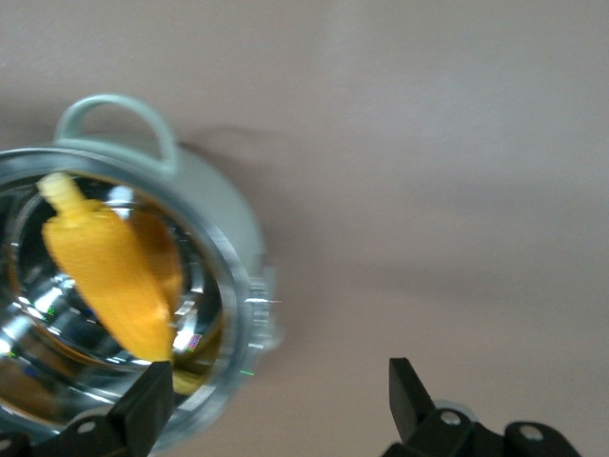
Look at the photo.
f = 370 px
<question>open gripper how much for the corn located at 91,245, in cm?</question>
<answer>That'd be about 5.5 cm.</answer>
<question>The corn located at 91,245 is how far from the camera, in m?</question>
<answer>0.265 m or so.</answer>
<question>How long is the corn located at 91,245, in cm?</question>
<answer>It comes to about 16.6 cm.</answer>
